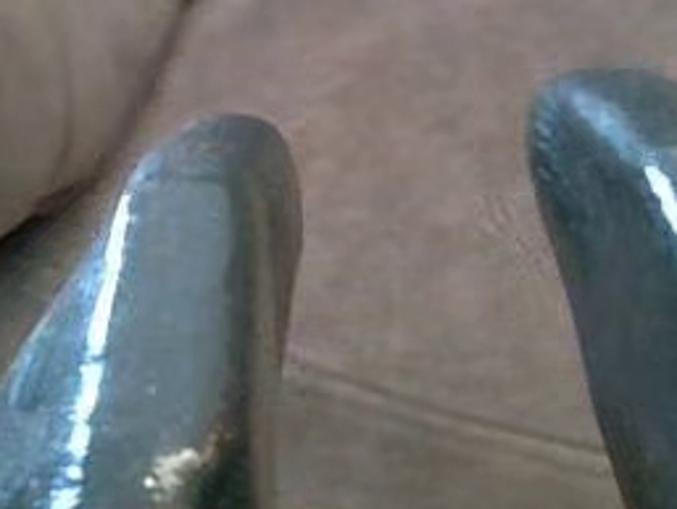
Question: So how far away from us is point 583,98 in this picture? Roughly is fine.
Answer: 87 millimeters

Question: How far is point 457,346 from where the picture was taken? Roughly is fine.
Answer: 281 millimeters

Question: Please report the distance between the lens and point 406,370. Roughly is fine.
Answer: 282 millimeters

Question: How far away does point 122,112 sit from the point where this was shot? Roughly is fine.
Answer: 306 millimeters

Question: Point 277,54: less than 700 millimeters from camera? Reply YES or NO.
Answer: YES

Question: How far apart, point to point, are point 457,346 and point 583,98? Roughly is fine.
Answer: 198 millimeters

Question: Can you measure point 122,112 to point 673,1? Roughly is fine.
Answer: 177 millimeters

